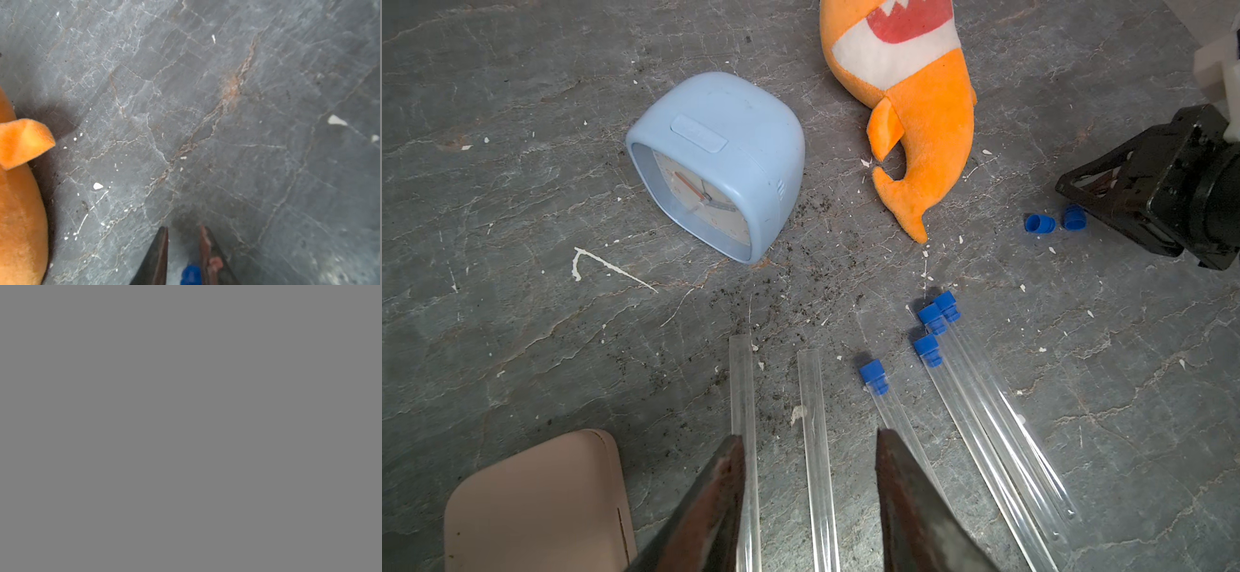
How much higher or lower than the tool line is the loose stopper @ (190, 275), as seen by the wrist camera (centimeters)? -> 1.9 cm down
How far do I shift left or right to line up with the loose stopper @ (190, 275) (centimeters)? -> 0.3 cm to the right
